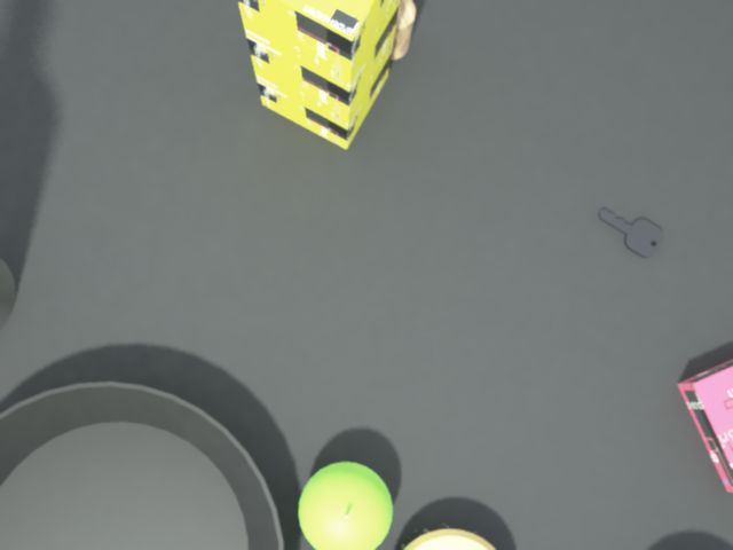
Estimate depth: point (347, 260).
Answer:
65.0 centimetres.
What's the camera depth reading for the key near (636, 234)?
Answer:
65.7 centimetres.
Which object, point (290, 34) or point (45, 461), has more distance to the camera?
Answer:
Point (45, 461).
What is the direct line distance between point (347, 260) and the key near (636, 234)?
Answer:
21.5 centimetres.
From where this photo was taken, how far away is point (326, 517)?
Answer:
56.8 centimetres.
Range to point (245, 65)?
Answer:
66.8 centimetres.
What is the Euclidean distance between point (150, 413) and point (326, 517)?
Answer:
14.3 centimetres.
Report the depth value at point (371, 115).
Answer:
66.6 centimetres.
